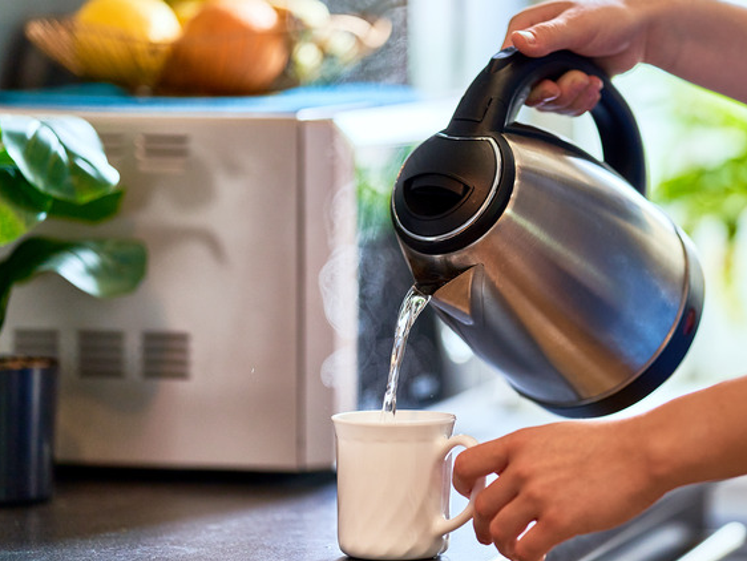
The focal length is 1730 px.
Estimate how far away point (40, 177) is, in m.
1.268
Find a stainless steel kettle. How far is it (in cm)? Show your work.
Pixel: (549, 246)
Endpoints: (459, 103), (640, 398)
Apparent span = sqrt((640 - 459)^2 + (398 - 103)^2) = 346 px
Real span: about 22.3 cm
Distance = focal length * real span / apparent span = 1730 * 22.3 / 346 = 111.5 cm
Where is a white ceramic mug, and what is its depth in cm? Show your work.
Pixel: (395, 483)
Endpoints: (394, 559), (396, 411)
Apparent span = sqrt((396 - 394)^2 + (559 - 411)^2) = 148 px
Real span: about 9.6 cm
Distance = focal length * real span / apparent span = 1730 * 9.6 / 148 = 112.2 cm
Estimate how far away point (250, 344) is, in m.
1.401
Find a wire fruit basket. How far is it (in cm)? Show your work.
Pixel: (212, 55)
Endpoints: (33, 44), (387, 39)
Apparent span = sqrt((387 - 33)^2 + (44 - 39)^2) = 354 px
Real span: about 31.4 cm
Distance = focal length * real span / apparent span = 1730 * 31.4 / 354 = 153.5 cm
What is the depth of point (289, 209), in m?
1.388
